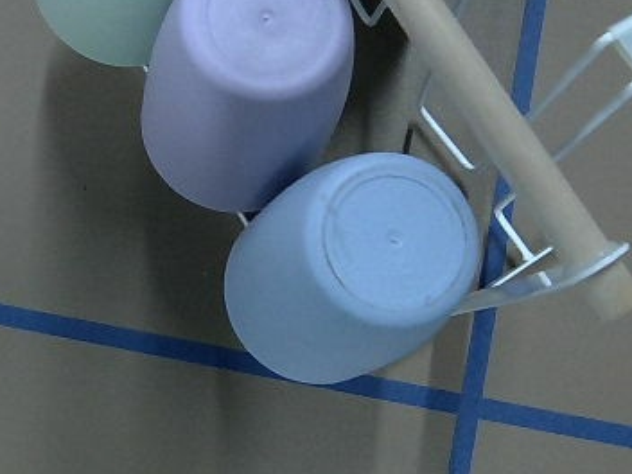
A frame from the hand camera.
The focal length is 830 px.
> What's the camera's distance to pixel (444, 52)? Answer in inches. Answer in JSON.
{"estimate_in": 9.4}
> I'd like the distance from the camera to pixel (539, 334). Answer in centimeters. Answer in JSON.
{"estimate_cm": 40.3}
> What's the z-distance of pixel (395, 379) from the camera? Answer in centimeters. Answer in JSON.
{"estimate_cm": 39.6}
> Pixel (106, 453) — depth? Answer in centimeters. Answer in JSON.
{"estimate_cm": 38.2}
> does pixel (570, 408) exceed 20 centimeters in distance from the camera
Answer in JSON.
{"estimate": true}
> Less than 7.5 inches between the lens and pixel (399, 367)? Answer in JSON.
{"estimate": false}
